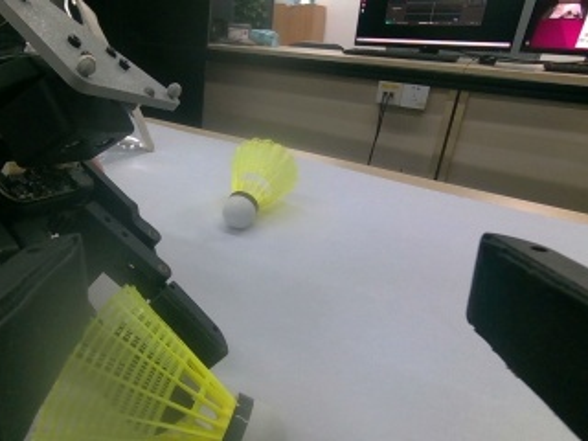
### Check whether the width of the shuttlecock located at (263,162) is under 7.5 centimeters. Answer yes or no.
Yes.

